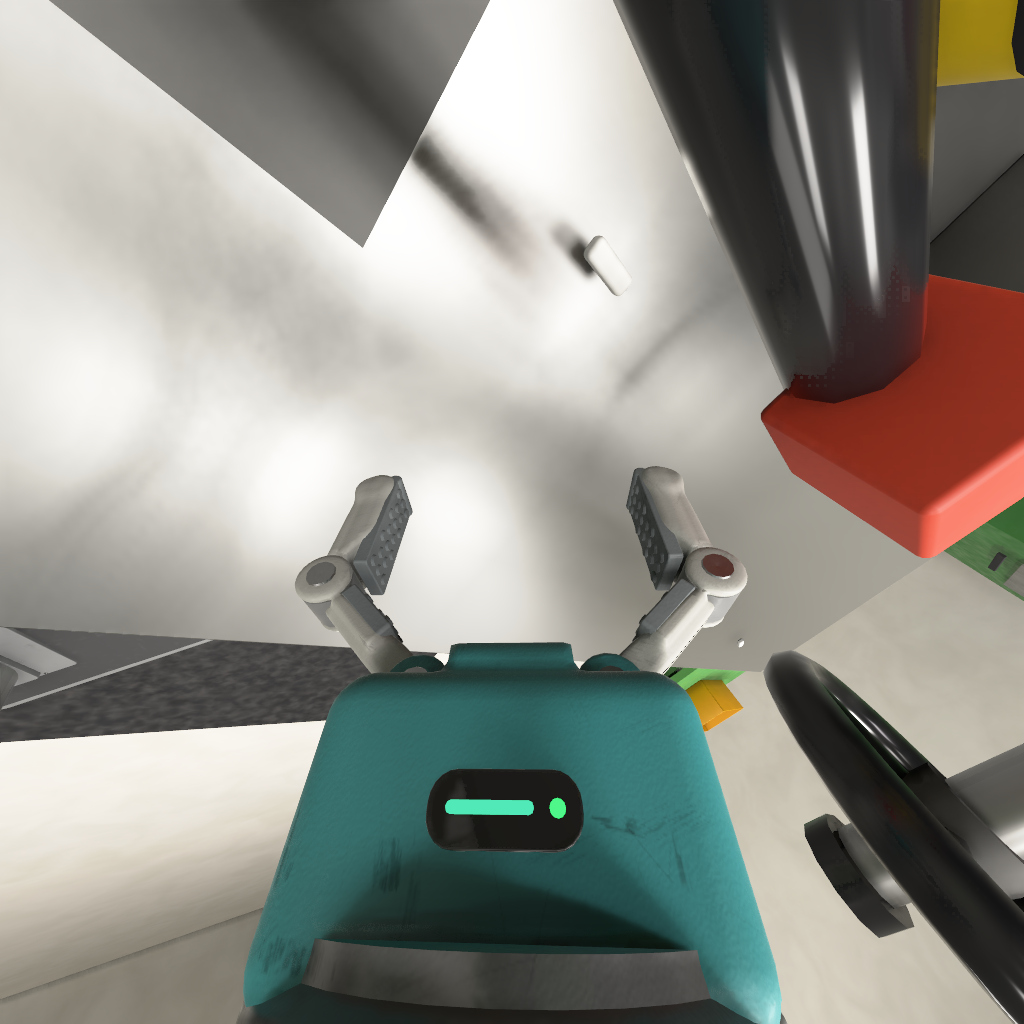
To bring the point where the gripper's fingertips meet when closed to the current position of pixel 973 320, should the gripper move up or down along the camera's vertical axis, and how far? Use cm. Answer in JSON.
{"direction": "up", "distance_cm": 2.4}

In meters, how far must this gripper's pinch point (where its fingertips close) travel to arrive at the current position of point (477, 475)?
0.074

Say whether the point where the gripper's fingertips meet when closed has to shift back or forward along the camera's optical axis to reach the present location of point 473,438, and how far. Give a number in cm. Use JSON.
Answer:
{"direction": "forward", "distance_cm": 5.5}

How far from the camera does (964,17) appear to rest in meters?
0.100

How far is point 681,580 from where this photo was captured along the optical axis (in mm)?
84

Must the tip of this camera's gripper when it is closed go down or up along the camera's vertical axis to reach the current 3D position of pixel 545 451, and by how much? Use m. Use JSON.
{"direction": "up", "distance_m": 0.024}

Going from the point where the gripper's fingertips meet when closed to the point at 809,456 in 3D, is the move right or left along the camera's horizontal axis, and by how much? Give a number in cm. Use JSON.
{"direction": "right", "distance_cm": 6.1}

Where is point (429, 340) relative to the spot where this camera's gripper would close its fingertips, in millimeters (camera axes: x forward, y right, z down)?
(20, -32, -56)

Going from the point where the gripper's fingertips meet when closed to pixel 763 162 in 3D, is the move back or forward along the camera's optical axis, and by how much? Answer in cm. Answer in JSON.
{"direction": "back", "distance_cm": 8.1}

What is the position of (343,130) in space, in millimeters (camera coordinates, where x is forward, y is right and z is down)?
(98, -44, -100)

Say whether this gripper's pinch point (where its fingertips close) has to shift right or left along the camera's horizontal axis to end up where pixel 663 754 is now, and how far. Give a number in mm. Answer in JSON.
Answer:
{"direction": "right", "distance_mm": 18}

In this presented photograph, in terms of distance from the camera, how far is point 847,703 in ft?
0.821

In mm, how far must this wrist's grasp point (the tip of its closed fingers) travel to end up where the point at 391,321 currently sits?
74

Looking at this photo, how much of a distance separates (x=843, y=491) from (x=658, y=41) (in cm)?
8.5

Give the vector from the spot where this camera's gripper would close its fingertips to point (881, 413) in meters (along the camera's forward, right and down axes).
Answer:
(-0.053, 0.064, -0.010)

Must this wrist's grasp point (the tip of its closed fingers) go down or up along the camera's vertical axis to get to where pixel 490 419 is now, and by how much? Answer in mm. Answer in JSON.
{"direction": "up", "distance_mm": 35}

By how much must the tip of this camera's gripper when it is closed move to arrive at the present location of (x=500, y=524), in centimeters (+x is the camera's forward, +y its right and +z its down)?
(10.1, -0.8, 1.5)

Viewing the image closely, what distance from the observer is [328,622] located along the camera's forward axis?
93mm
